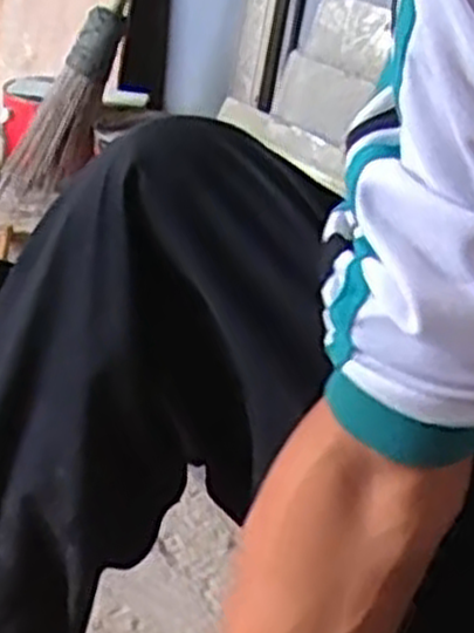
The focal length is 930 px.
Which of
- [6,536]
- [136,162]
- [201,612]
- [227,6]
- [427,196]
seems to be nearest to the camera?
[427,196]

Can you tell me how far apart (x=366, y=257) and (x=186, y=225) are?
0.17 metres

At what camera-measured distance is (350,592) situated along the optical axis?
436mm

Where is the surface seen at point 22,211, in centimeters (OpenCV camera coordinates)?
(-34.3, -16.8, 146.4)

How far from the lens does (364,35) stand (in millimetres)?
1333

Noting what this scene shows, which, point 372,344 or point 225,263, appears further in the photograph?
point 225,263

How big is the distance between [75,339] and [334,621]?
203mm

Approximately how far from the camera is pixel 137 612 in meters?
0.86

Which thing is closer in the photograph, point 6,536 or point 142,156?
point 142,156

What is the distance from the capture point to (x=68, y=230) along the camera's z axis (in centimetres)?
52.7

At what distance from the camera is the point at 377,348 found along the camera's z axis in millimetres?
376

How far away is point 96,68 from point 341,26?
14.97 inches

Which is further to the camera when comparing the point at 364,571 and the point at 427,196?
the point at 364,571

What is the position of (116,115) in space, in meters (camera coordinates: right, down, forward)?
(-0.201, -0.335, 1.526)

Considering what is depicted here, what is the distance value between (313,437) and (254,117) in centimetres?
108.3

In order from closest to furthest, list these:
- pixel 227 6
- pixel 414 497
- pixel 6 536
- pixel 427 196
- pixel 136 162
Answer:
pixel 427 196 → pixel 414 497 → pixel 136 162 → pixel 6 536 → pixel 227 6

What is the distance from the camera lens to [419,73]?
327mm

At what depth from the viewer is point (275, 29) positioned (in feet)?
4.64

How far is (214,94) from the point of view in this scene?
1.61 m

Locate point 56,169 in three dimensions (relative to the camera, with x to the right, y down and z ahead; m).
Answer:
(-0.289, -0.236, 1.467)

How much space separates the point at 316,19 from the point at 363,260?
1.10 meters

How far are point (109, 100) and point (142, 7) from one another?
0.515ft

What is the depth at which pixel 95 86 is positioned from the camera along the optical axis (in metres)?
1.45
